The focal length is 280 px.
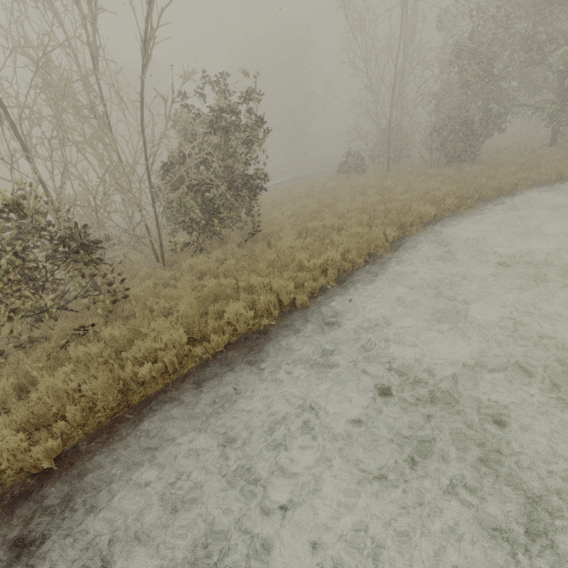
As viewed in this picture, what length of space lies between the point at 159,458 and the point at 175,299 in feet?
13.4

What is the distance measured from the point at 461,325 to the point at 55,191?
32.5 feet

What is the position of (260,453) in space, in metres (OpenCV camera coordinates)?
(-0.31, 2.23, 3.74)

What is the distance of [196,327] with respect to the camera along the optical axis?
233 inches

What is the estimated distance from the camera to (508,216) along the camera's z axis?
9820mm

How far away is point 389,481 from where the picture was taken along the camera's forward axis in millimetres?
3314

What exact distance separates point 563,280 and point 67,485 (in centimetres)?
978

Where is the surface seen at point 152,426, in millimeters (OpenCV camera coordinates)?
(-1978, 2138, 4262)

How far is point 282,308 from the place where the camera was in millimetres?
6586

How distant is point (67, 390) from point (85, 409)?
0.43 metres

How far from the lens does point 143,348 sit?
5.35 m

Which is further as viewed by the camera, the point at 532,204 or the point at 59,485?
the point at 532,204

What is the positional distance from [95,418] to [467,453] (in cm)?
532

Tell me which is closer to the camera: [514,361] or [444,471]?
[444,471]

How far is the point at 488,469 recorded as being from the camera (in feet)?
10.9

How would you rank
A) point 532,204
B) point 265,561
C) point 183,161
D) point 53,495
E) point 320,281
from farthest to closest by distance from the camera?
1. point 532,204
2. point 183,161
3. point 320,281
4. point 53,495
5. point 265,561

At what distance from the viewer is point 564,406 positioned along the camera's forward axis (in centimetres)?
385

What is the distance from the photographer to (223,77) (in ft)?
30.1

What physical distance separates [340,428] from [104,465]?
3.23 metres

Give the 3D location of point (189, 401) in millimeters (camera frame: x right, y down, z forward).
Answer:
(-1526, 1899, 4586)

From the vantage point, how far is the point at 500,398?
13.3 ft

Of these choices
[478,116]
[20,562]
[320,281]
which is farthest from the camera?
[478,116]

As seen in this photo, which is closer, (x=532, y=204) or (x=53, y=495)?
(x=53, y=495)
